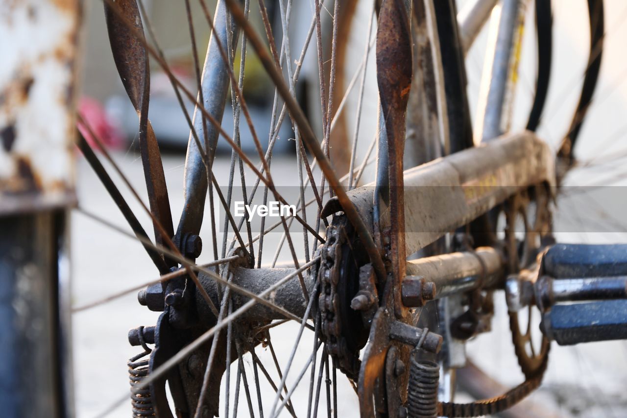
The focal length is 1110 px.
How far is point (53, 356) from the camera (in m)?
0.47
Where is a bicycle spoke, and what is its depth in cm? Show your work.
Location: (221, 280)
Edges: (78, 208), (311, 327)
Size in pixels = √((311 − 78)² + (327 − 208)²) = 262 px
Real size ≈ 14.0 cm
Depth = focal length × real size / size in pixels = 1110 × 14.0 / 262 = 59.3 cm
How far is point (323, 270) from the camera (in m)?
0.60
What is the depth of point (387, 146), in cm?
62.5
